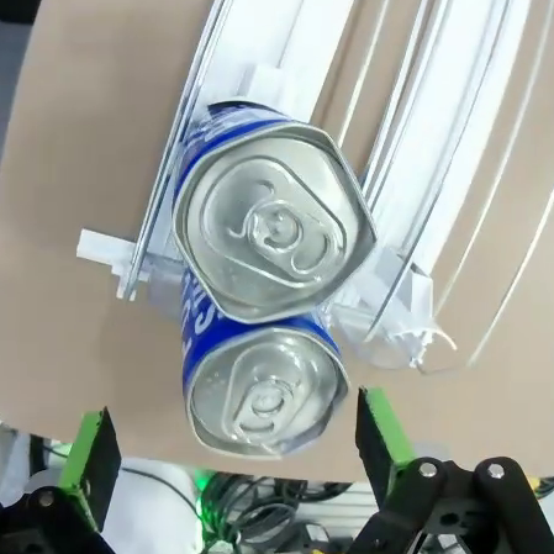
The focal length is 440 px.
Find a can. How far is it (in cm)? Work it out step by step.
Location: (273, 226)
Opposite edges: (185, 261), (340, 151)
Size in pixels = √((340 - 185)² + (261 - 151)²) = 190 px
Physical size ≈ 4.7 cm
Distance = focal length × physical size / size in pixels = 440 × 4.7 / 190 = 10.9 cm
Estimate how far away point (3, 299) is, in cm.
26.1
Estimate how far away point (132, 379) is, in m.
0.296
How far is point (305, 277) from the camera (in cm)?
11.5
